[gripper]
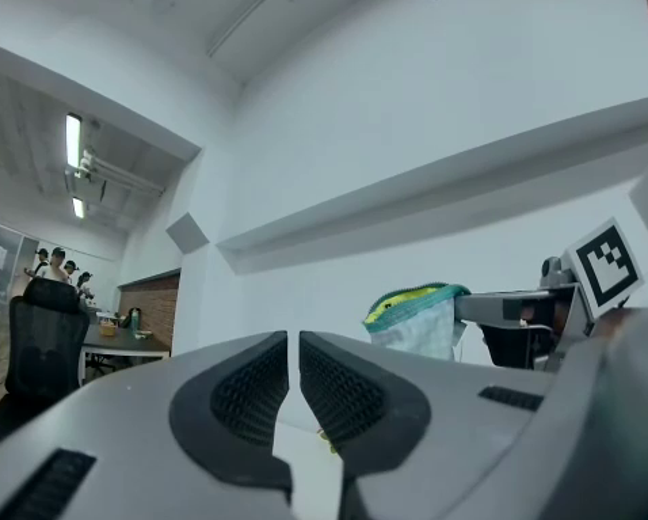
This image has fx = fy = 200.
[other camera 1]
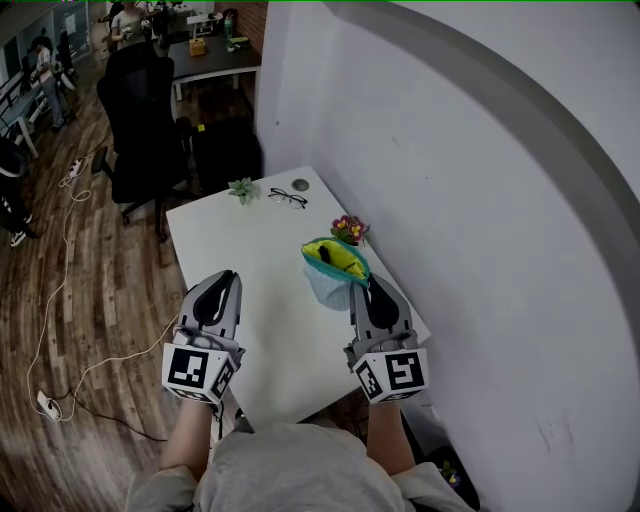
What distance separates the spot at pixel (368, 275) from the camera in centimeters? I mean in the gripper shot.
70.7 cm
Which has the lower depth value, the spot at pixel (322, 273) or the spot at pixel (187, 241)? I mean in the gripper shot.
the spot at pixel (322, 273)
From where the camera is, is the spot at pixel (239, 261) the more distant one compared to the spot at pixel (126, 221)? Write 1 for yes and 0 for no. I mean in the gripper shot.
0
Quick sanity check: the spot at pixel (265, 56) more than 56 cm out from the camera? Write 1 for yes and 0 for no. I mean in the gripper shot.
1
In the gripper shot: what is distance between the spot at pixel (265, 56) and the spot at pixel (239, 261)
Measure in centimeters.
177.5 cm
